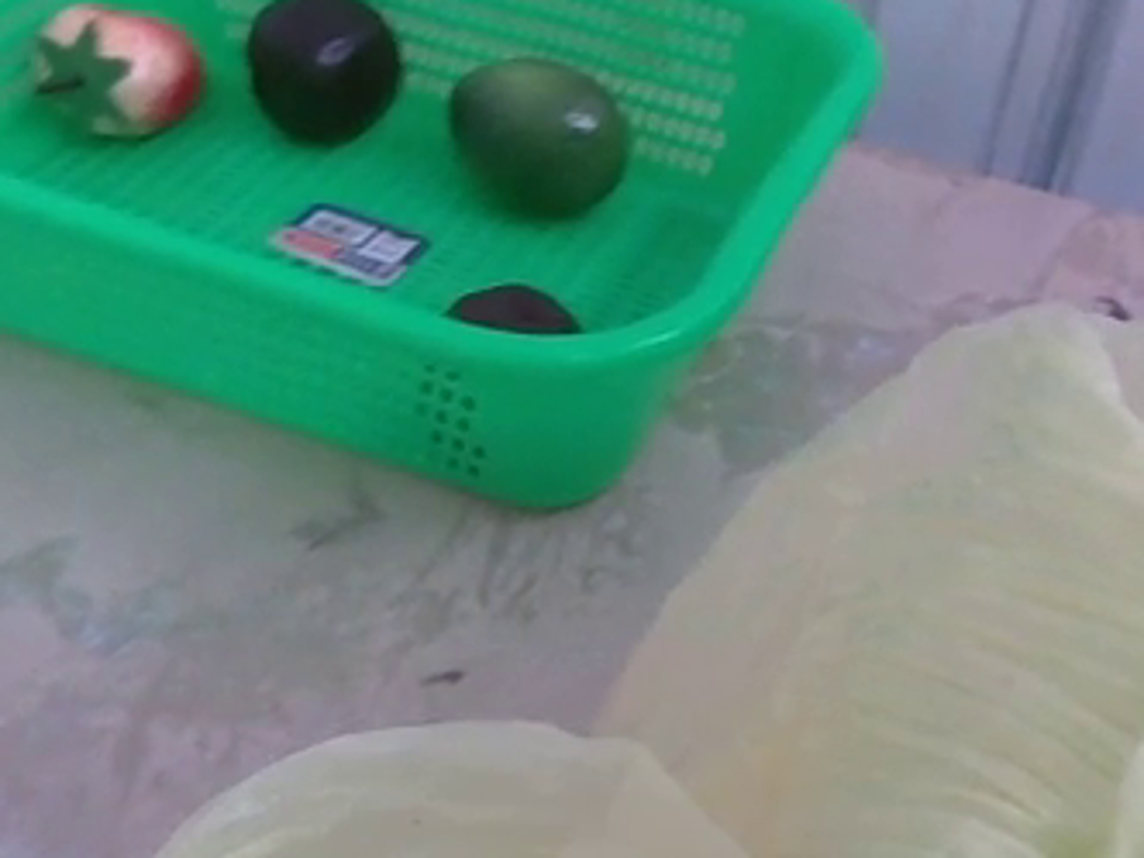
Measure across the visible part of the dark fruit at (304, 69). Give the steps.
Physical size ≈ 6.0 cm
Opposite edges: (251, 80), (397, 51)
Apparent size = sqrt((397 - 251)^2 + (80 - 51)^2) = 149 px
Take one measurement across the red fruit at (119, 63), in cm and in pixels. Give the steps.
Physical size ≈ 4.9 cm
Opposite edges: (105, 134), (130, 12)
Apparent size = sqrt((130 - 105)^2 + (134 - 12)^2) = 125 px
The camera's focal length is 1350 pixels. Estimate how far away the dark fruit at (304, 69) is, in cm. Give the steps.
Depth = focal length * physical size / apparent size = 1350 * 6.0 / 149 = 54.4 cm
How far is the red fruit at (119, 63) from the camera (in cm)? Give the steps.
Depth = focal length * physical size / apparent size = 1350 * 4.9 / 125 = 52.9 cm
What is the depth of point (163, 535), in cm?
42.3
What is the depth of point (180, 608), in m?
0.40
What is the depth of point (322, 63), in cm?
54.2
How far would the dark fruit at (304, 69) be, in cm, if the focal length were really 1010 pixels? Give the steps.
Depth = focal length * physical size / apparent size = 1010 * 6.0 / 149 = 40.7 cm
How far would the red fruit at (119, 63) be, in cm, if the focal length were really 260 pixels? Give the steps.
Depth = focal length * physical size / apparent size = 260 * 4.9 / 125 = 10.2 cm
